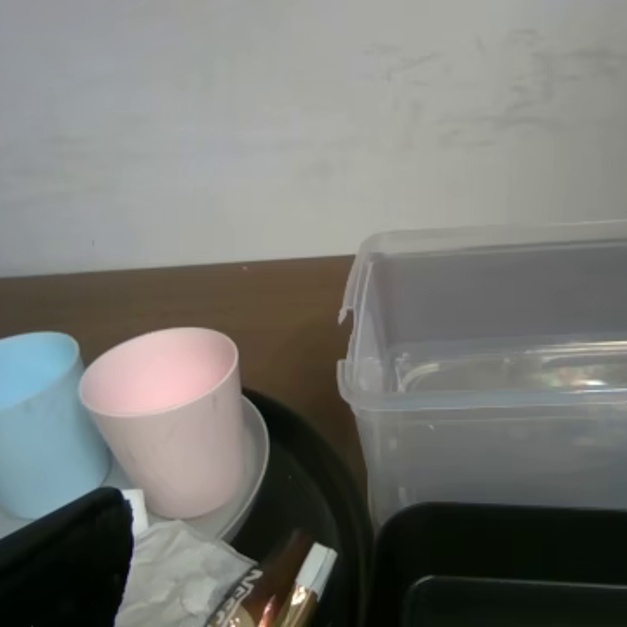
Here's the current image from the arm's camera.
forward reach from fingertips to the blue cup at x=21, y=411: 15cm
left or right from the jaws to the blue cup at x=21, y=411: left
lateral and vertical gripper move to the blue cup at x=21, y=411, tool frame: left 18cm, down 8cm
